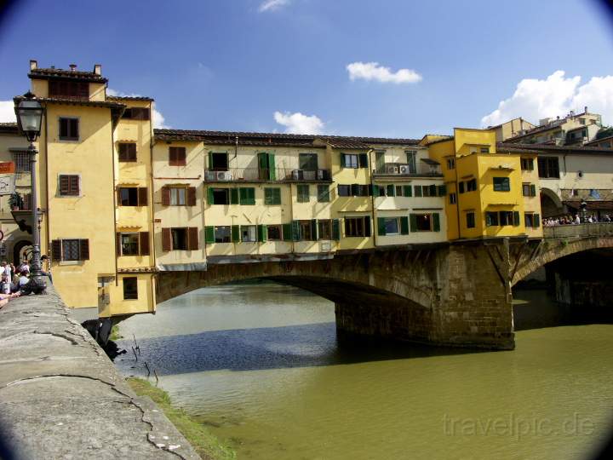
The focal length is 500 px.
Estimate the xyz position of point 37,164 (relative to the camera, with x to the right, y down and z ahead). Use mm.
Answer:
(-11565, -2804, 21672)

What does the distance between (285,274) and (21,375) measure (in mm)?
25019

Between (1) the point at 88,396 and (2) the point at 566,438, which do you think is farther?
(2) the point at 566,438

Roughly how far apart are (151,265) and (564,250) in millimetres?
27460

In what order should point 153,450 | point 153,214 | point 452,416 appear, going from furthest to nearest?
point 153,214 > point 452,416 > point 153,450

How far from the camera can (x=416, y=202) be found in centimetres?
3116

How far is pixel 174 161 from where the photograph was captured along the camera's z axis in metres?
25.1

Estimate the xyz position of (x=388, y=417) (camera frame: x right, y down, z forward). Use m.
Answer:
(3.19, 7.28, 19.52)

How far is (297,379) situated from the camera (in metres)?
25.1

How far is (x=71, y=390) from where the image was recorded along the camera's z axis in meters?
3.09

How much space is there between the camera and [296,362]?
28.6 metres

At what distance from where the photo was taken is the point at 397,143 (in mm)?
34281

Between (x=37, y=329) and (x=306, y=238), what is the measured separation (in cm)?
2257

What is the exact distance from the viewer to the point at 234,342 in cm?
3431

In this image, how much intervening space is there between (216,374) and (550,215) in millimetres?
31106

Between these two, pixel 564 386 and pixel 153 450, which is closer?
pixel 153 450

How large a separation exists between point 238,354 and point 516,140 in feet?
147

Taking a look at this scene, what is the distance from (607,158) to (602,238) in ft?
33.2

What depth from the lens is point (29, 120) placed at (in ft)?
31.7

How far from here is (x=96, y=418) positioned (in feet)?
8.62

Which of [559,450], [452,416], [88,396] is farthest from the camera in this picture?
[452,416]

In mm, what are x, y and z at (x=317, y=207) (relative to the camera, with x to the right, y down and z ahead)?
(599, -1269, 28312)
